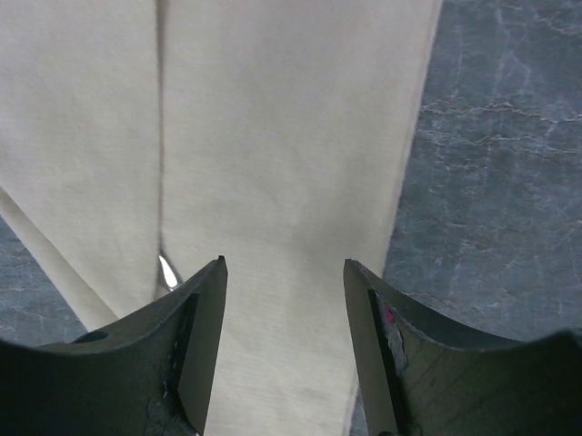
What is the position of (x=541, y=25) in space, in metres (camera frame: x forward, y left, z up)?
(0.203, -0.145, 0.111)

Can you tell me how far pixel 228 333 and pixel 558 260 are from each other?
0.21 metres

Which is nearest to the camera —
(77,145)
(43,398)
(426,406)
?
(43,398)

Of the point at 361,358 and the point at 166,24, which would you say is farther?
the point at 166,24

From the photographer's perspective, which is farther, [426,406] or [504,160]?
[504,160]

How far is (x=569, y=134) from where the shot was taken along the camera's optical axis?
20.9cm

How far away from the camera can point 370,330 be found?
10.2 cm

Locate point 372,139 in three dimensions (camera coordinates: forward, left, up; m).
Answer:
(0.216, -0.050, 0.048)

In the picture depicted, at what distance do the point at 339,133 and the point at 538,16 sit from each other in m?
0.13

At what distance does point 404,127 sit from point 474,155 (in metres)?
0.05

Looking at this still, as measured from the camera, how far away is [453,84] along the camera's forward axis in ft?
0.69

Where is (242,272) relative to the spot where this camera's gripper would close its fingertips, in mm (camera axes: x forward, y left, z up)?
(81, 28, -14)

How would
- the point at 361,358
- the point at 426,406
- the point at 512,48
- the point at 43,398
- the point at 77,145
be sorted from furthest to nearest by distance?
the point at 77,145, the point at 512,48, the point at 361,358, the point at 426,406, the point at 43,398

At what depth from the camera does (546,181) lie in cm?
21.2

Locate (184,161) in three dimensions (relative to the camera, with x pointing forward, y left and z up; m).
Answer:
(0.225, 0.067, 0.037)

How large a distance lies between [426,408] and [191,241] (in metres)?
0.19

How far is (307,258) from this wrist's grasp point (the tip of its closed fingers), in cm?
7.9

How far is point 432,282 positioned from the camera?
0.732 ft

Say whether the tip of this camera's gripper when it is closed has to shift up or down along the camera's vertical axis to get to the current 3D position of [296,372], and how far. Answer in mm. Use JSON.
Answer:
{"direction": "down", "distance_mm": 82}

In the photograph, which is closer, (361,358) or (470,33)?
(361,358)

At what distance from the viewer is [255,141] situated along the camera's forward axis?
221mm

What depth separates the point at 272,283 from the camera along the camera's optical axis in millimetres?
230

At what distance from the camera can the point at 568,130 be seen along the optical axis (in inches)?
8.20

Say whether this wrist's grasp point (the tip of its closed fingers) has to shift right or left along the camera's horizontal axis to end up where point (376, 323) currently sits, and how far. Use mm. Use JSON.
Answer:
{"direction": "right", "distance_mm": 25}

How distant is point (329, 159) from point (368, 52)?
2.65 inches

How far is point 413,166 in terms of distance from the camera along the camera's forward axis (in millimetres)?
216

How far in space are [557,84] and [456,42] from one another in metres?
0.06
